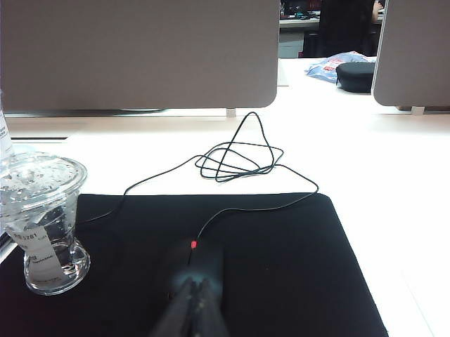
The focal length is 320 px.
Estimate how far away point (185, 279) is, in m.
0.26
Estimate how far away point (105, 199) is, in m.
0.43
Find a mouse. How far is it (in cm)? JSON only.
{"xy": [197, 260], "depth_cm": 28.5}
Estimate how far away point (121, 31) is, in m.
0.65
